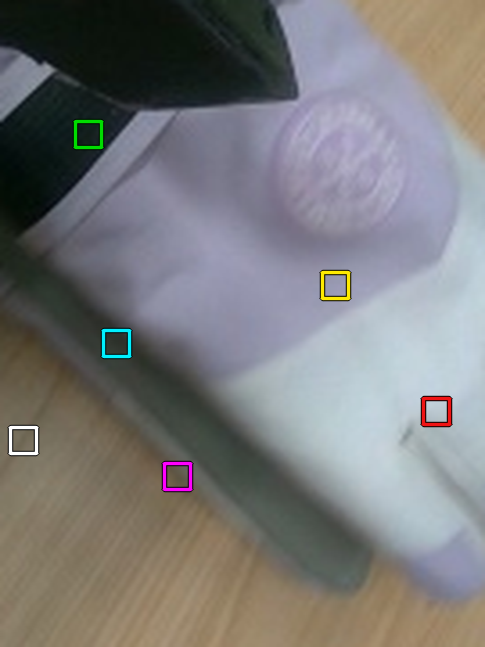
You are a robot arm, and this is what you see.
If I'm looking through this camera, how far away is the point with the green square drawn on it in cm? 14.3cm
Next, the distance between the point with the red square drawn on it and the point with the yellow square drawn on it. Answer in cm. 4.2cm
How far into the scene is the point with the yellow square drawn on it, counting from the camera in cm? 17.3cm
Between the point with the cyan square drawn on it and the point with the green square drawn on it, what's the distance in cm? 5.8cm
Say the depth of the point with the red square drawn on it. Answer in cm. 18.6cm
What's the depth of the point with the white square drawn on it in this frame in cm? 19.8cm
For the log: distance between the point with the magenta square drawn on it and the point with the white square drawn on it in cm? 4.5cm
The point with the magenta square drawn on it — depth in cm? 22.1cm
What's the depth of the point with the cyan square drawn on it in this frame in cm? 18.6cm
